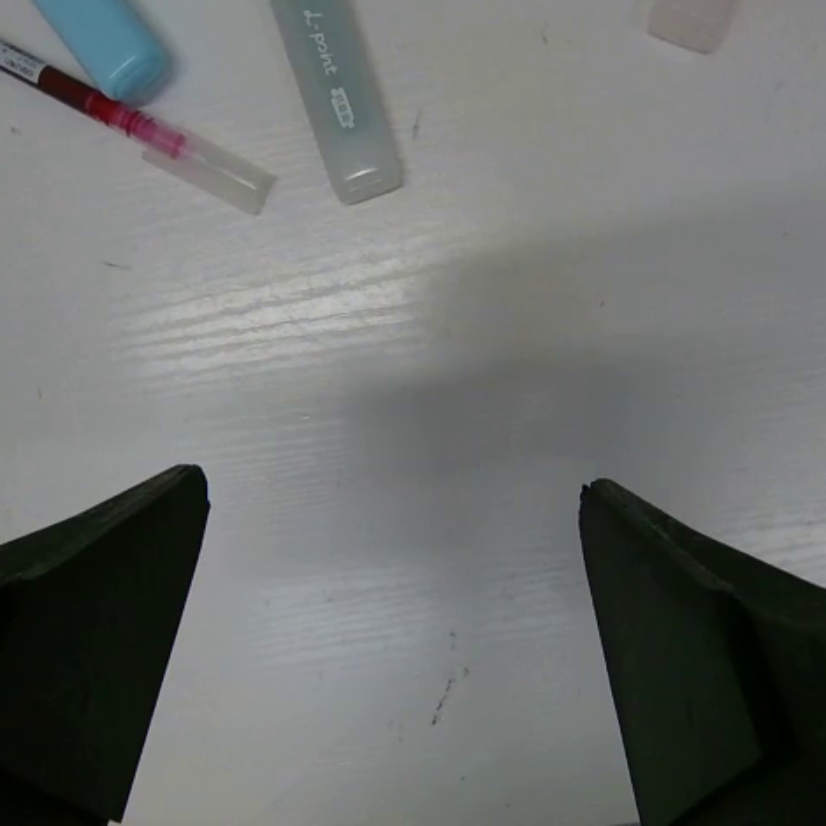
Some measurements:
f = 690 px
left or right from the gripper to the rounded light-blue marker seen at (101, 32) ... left
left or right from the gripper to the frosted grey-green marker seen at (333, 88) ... left
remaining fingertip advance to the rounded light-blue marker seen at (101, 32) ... 147mm
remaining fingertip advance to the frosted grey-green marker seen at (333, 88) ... 145mm
